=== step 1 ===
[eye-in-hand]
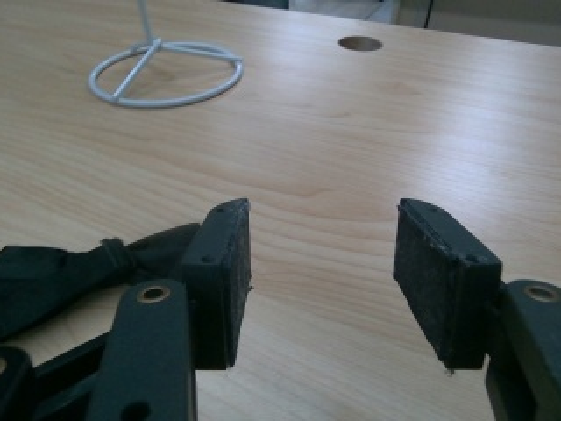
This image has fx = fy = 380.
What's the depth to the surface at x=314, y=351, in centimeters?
15.6

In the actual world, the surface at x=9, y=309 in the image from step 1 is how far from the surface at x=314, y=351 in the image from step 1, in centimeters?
12.4

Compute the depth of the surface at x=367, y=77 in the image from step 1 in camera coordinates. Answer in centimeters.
35.3

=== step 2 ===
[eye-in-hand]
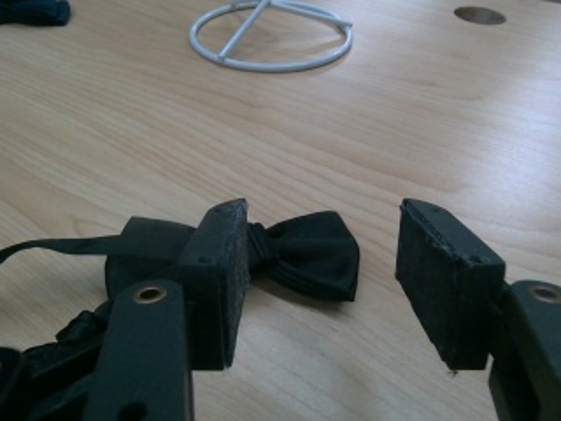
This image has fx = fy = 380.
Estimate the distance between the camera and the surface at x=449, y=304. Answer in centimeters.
7.4

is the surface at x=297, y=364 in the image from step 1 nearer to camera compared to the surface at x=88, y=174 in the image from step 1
Yes

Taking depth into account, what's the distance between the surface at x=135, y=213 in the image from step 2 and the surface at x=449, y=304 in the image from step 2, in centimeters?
15.4

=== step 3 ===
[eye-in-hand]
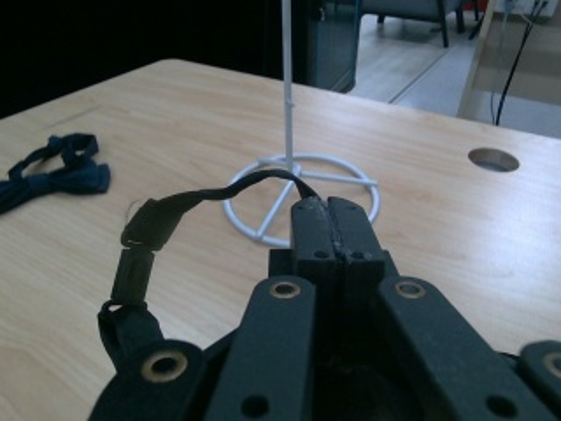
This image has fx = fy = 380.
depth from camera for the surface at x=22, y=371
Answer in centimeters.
22.3

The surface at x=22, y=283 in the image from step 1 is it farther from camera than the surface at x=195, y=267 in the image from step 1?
Yes

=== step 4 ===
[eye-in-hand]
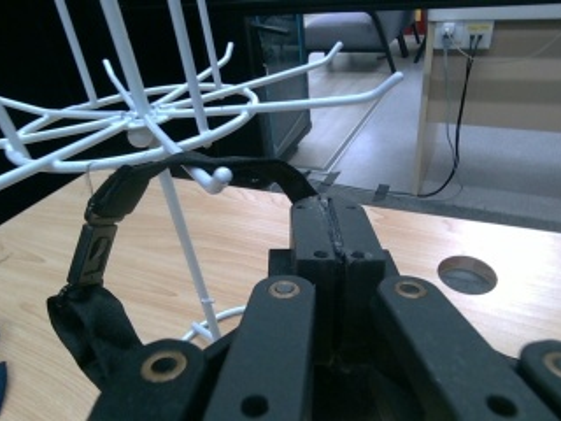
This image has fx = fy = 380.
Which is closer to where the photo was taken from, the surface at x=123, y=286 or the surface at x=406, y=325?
surface at x=406, y=325

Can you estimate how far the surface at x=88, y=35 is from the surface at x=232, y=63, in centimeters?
46.1

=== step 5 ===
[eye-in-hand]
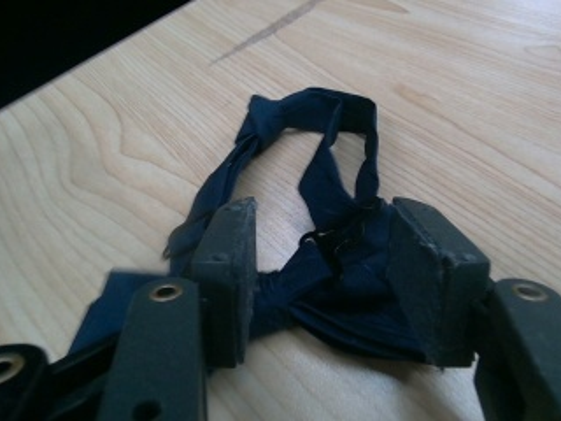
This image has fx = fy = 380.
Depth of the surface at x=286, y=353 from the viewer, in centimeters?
11.2

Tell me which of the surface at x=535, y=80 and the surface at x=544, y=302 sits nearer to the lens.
surface at x=544, y=302

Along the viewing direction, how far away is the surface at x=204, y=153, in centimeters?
16.7

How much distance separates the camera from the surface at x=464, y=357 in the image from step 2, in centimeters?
7.5

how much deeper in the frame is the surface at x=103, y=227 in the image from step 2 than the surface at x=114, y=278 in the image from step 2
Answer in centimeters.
5.0

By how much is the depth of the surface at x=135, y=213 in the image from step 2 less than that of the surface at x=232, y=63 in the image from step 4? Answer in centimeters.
118.2

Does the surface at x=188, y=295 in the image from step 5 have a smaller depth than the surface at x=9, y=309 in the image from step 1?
Yes

